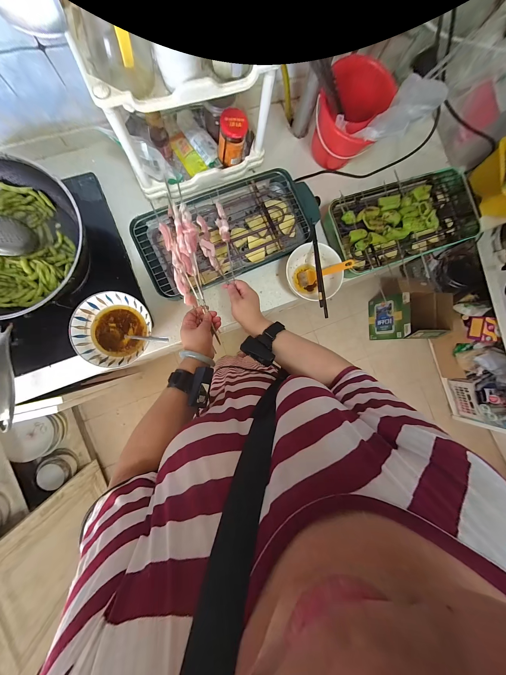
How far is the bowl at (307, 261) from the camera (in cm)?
60.0
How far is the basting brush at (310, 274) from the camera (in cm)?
60.3
